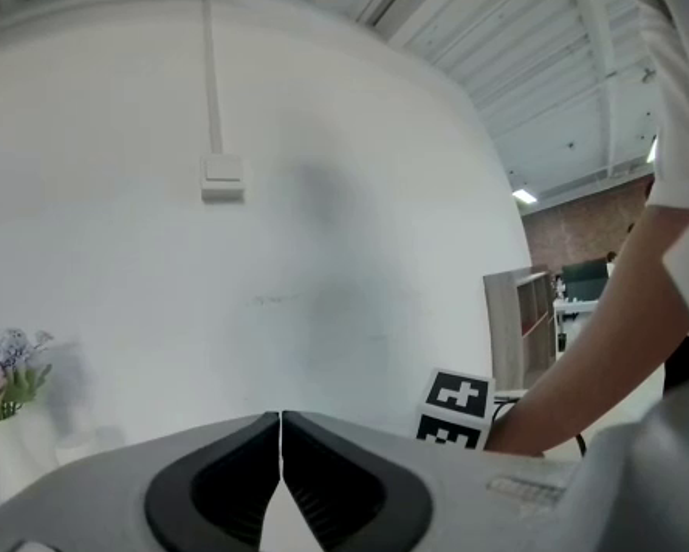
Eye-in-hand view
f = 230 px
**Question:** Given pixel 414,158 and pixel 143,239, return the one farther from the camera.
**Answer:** Pixel 414,158

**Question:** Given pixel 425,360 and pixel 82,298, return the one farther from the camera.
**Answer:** Pixel 425,360

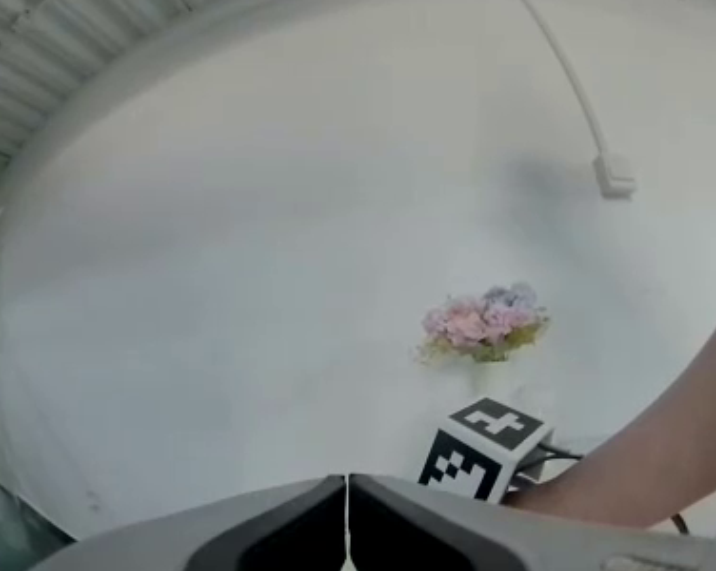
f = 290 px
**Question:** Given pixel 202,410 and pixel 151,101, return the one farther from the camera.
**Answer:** Pixel 151,101

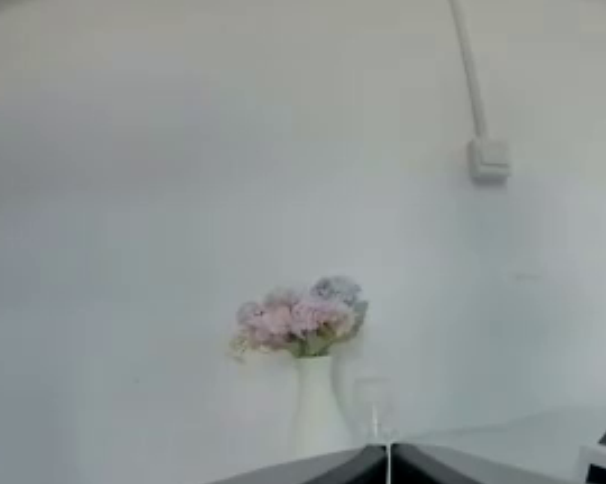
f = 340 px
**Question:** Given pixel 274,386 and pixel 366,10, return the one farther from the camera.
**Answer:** Pixel 366,10

